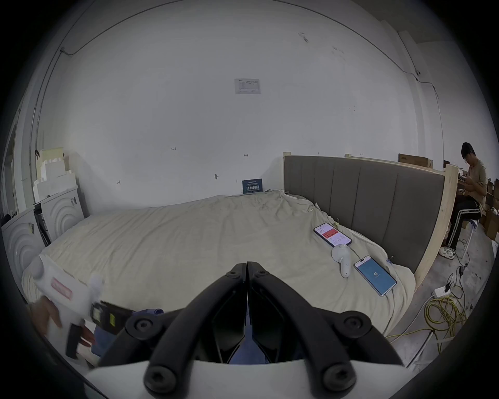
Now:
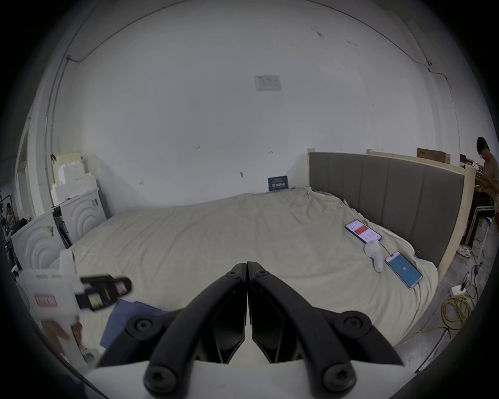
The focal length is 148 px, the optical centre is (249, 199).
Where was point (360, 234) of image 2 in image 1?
[329, 238]
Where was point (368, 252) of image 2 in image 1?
[335, 256]
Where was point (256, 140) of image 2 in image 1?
[232, 142]
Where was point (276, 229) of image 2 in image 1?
[241, 231]
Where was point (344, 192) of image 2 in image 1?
[316, 195]
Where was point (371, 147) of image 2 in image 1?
[350, 152]
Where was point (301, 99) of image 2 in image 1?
[280, 103]
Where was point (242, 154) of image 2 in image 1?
[217, 156]
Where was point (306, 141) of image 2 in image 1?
[283, 144]
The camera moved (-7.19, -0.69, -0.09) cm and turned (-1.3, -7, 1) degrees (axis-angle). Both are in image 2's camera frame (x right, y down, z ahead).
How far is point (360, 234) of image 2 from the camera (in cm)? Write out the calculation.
Same point in image 1: (329, 238)
Lens distortion: too large to triangulate
Estimated depth: about 47.1 cm
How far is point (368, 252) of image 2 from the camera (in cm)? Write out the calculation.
Same point in image 1: (335, 256)
Lens distortion: too large to triangulate
Estimated depth: about 37.5 cm
